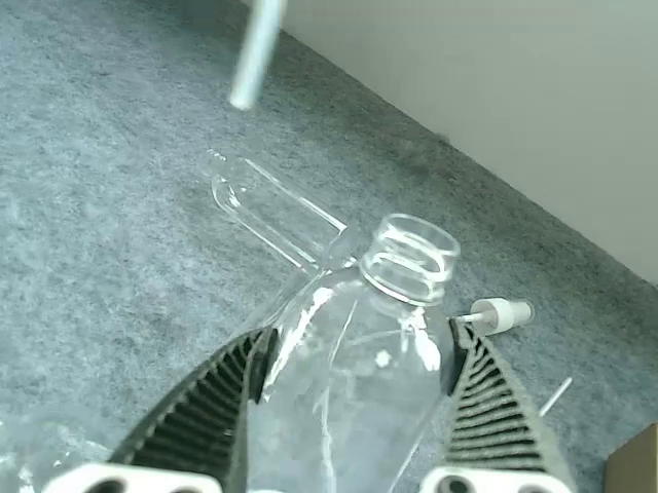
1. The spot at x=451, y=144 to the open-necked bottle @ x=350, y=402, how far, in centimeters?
44.6 centimeters
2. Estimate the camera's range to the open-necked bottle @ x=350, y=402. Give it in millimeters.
98 millimeters
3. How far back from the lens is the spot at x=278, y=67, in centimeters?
51.1 centimeters
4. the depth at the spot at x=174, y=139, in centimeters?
35.2 centimeters
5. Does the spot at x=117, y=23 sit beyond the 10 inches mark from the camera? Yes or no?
yes
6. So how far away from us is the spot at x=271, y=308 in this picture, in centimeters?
26.3 centimeters
